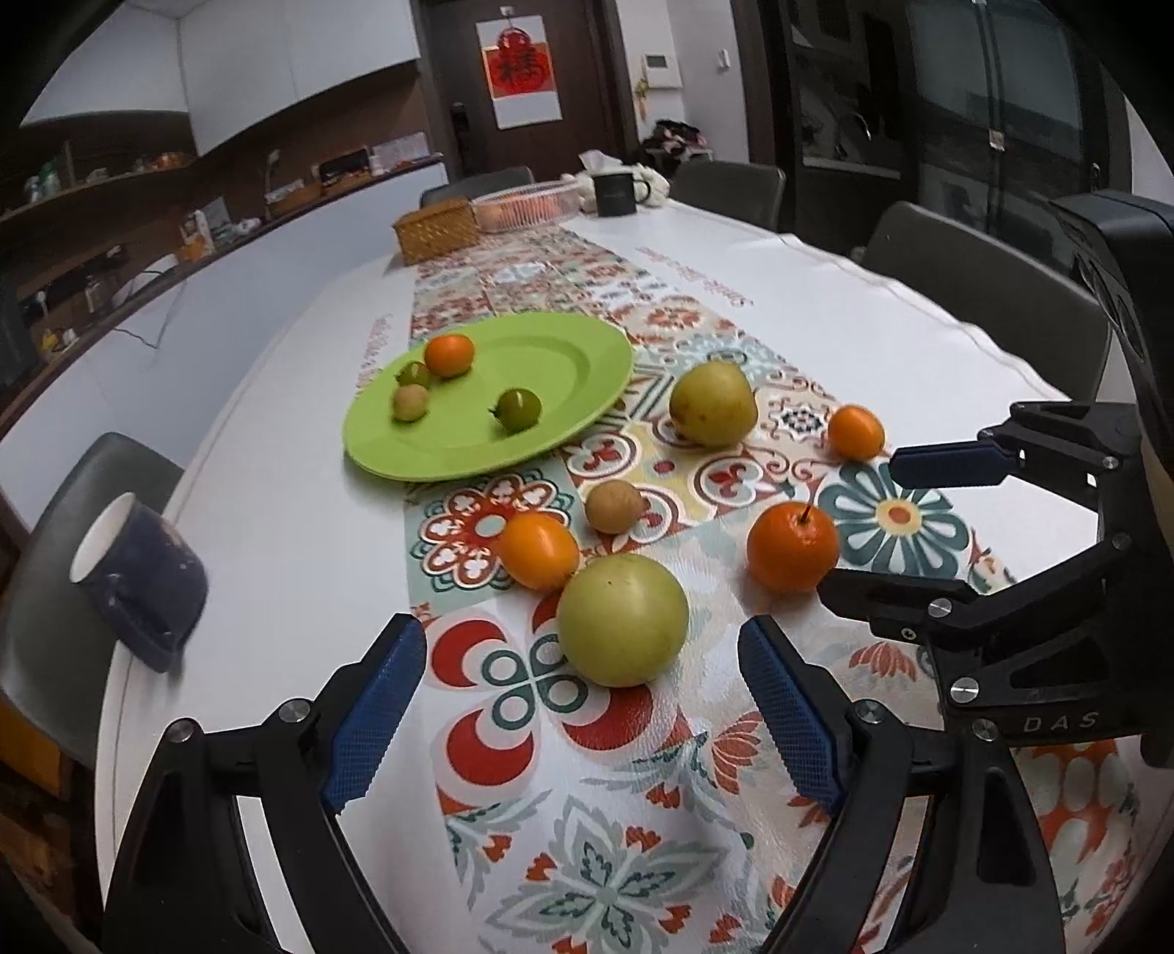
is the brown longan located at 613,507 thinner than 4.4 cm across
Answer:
yes
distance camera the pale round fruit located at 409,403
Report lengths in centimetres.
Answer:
Somewhere near 29.9 cm.
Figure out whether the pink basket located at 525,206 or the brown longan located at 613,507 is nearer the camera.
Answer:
Should be the brown longan.
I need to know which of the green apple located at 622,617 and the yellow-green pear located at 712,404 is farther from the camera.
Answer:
It's the yellow-green pear.
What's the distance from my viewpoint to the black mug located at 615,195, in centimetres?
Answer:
75.7 cm.
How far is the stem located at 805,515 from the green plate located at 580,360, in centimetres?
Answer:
It's about 21.4 cm.
